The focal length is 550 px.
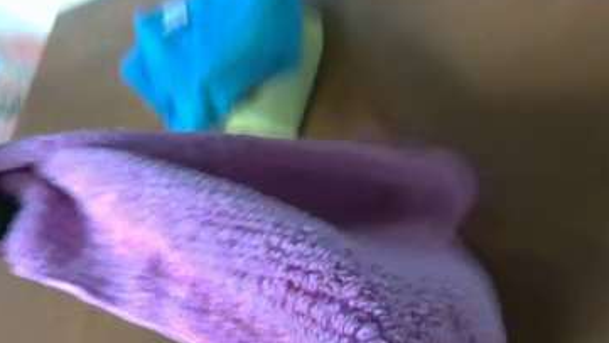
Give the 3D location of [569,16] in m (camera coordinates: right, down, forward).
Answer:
(0.168, -0.098, 0.333)

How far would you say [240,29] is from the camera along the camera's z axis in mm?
450

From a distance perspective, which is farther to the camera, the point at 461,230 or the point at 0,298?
the point at 0,298

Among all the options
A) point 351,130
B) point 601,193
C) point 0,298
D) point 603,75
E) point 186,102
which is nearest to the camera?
point 601,193

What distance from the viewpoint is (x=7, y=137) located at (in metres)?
1.106

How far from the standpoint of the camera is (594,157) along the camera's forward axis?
0.960 ft

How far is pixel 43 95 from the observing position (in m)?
0.861

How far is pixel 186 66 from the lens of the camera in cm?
47.7

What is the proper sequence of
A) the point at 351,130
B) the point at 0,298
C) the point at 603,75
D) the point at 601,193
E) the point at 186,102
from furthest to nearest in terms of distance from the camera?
the point at 0,298 → the point at 186,102 → the point at 351,130 → the point at 603,75 → the point at 601,193

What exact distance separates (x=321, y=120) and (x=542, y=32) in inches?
7.15

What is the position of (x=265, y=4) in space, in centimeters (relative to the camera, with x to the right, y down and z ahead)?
(-2.9, -13.2, 44.6)

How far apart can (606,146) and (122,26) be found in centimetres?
64.9

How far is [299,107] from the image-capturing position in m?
0.451

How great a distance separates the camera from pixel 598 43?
1.032 ft

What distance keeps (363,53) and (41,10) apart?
2.518 ft

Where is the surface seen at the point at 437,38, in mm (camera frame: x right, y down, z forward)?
(99, -98, 398)

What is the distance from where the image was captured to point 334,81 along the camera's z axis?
0.455m

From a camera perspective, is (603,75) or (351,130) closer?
(603,75)

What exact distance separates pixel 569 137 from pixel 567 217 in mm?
49

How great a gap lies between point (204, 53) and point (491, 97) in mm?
240

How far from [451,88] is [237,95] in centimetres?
17.6

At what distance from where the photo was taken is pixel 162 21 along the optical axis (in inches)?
19.55
